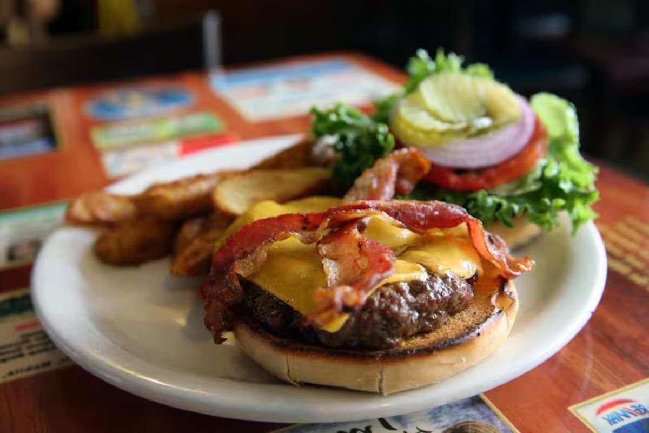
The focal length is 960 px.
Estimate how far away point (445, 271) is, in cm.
40.0
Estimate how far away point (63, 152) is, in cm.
72.3
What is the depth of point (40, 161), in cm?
70.7
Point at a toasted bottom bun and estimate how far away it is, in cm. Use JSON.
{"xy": [393, 361], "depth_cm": 38.1}
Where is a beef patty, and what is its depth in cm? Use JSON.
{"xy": [374, 316], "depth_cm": 38.1}
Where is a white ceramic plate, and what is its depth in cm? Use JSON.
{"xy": [223, 378], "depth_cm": 40.8}
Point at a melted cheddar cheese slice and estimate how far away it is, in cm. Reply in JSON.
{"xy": [305, 263], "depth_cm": 40.2}
